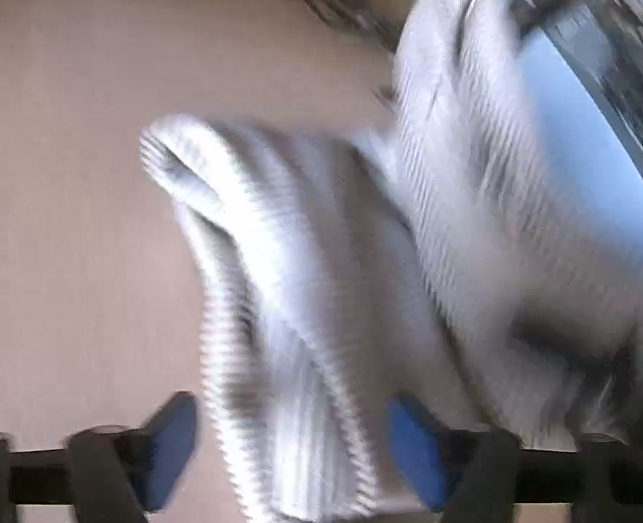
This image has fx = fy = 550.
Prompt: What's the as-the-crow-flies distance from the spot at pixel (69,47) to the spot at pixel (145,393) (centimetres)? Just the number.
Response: 18.5

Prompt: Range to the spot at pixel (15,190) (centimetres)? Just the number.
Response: 19.7

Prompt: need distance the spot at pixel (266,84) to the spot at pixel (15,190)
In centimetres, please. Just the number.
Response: 19.6

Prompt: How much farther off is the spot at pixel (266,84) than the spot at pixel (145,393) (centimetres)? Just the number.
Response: 15.8

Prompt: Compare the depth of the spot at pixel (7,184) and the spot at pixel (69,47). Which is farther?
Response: spot at pixel (69,47)

